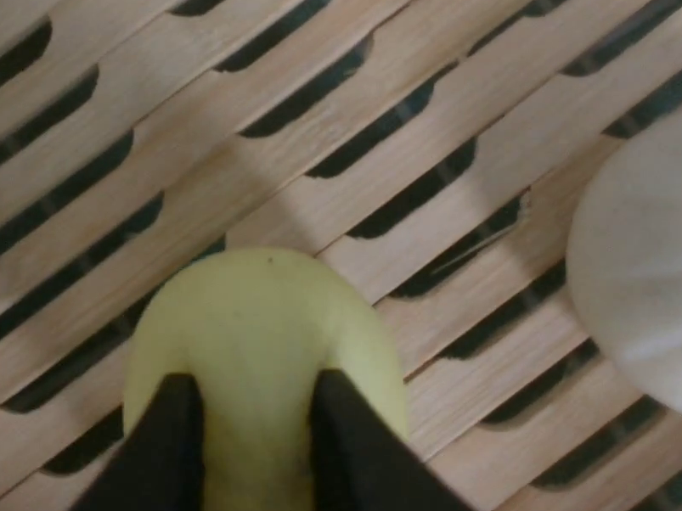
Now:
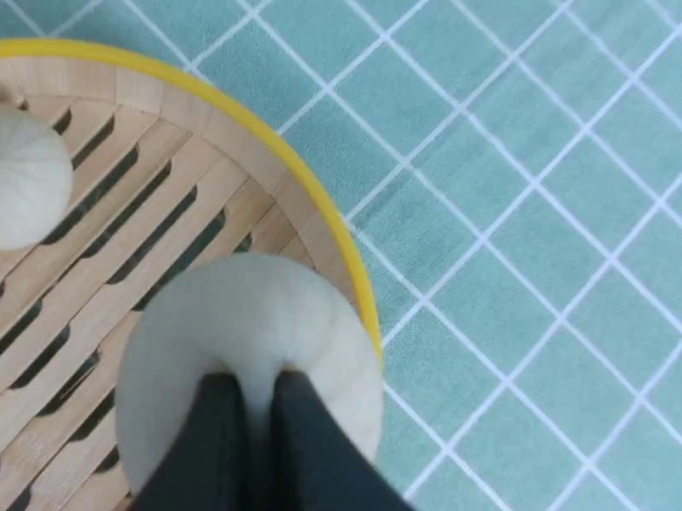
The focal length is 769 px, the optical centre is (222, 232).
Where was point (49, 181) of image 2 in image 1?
out of view
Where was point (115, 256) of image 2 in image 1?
[588, 24]
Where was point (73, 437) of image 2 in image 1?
[448, 351]
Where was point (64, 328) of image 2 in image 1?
[466, 146]
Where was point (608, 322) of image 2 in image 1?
out of view
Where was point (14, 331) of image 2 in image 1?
[373, 134]
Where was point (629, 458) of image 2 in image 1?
out of view
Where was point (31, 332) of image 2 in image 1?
[403, 141]
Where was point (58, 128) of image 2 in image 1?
out of view
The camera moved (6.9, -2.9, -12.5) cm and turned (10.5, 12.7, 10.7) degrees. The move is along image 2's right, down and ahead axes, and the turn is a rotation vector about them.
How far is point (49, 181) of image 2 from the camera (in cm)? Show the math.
Match in image 1: out of view, so can't triangulate
Depth ≈ 26.3 cm
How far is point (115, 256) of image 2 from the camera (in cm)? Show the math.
Match in image 1: (588, 24)
Lens distortion: small
Corrected for the turn = (588, 24) rotated by (-10.5, -12.7, -10.7) degrees = (361, 136)
Shift in x = 361 − 115 = 246 px
Pixels from centre = 361 − 222 = 139 px
Depth = (focal length × move right − pixels from centre × move ahead) / shift = (769 × 6.9 − 139 × (-12.5)) / 246 = (5306.1 − (-1737.5)) / 246 = 7043.6 / 246 = 28.6 cm
